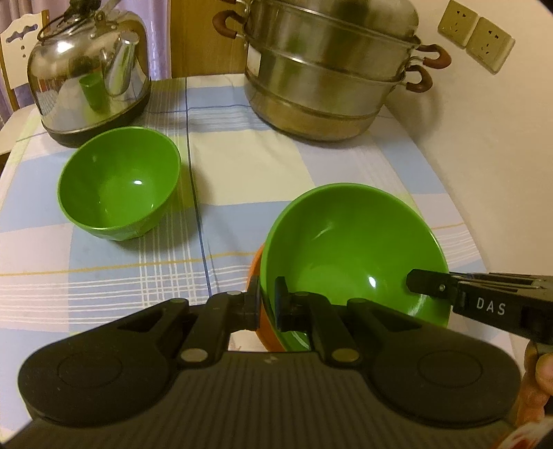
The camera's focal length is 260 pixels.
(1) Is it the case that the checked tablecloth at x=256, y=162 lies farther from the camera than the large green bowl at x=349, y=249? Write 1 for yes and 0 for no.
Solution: 1
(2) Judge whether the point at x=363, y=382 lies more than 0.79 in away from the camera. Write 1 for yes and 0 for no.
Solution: 1
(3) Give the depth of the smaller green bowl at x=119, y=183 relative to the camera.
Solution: Around 11.8 in.
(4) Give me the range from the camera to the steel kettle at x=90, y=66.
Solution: Close to 9.7 in.
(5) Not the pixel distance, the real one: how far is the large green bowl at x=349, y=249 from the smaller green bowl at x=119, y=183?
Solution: Around 11.4 in.
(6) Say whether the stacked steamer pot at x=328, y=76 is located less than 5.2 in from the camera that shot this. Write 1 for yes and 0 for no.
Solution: 0
